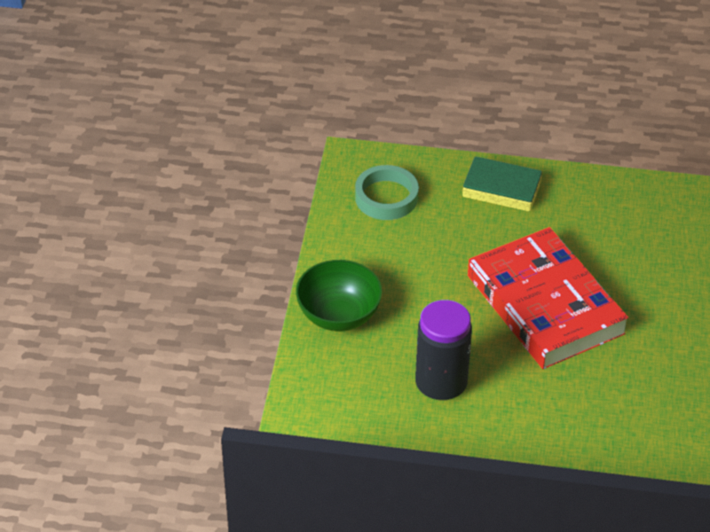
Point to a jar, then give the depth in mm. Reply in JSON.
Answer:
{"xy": [443, 349], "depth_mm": 2259}

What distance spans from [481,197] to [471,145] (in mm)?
1312

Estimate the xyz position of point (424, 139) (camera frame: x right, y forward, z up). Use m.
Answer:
(0.161, 3.919, 0.291)

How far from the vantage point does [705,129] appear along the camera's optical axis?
395.2cm

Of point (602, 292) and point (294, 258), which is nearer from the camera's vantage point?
point (602, 292)

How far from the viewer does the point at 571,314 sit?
94.77 inches

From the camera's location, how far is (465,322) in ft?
7.419

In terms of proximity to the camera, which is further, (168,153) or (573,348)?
(168,153)

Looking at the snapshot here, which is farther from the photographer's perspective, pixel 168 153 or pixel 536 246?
pixel 168 153

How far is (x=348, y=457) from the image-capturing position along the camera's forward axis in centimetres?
204.8

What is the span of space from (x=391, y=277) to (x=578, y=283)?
0.895 ft

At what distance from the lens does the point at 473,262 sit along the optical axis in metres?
2.476

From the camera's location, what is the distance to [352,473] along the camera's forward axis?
207.1 cm

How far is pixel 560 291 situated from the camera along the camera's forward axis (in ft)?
7.997

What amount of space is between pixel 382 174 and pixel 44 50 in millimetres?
1736

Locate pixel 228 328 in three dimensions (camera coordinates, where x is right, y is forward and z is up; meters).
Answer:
(-0.261, 3.517, -0.129)

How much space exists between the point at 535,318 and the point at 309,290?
32.7 cm

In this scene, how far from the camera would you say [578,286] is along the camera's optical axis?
2444mm
